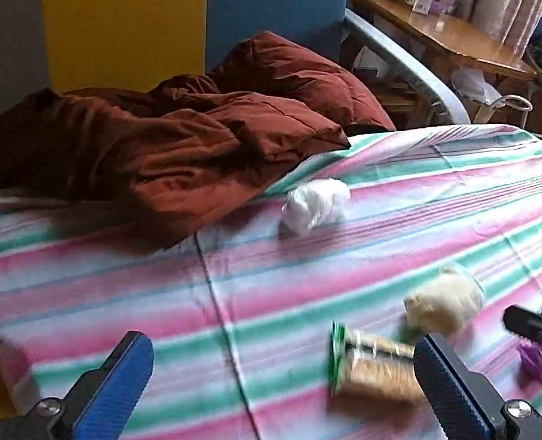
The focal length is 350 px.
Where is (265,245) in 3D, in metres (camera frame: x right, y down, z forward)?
(-0.005, 0.023, 0.314)

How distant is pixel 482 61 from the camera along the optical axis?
766 millimetres

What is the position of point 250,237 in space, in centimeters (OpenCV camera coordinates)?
(-1.9, 1.6, 31.7)

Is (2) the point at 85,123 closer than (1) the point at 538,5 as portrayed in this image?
Yes

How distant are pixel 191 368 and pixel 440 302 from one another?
20.3 cm

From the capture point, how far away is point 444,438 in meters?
0.215

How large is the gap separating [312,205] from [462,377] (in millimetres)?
239

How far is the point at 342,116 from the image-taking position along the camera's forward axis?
21.22 inches

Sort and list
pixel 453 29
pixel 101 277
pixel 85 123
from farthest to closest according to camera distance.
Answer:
pixel 453 29 > pixel 85 123 > pixel 101 277

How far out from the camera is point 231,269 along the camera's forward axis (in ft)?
0.961

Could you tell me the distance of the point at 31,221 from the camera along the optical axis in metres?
0.290

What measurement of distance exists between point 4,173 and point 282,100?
0.365m

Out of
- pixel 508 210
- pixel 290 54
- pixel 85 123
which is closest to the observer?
pixel 85 123

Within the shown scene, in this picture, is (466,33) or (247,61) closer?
(247,61)

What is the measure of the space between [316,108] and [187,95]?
0.670 feet

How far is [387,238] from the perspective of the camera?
342 mm

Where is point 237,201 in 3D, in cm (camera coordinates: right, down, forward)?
(-3.0, -1.7, 30.9)

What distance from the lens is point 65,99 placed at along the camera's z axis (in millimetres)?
313

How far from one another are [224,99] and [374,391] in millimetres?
415

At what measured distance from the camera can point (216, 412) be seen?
0.215 m

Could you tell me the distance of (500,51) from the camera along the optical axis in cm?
93.2

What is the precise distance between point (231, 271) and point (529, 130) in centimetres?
198.5

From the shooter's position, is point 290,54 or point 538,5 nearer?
point 290,54
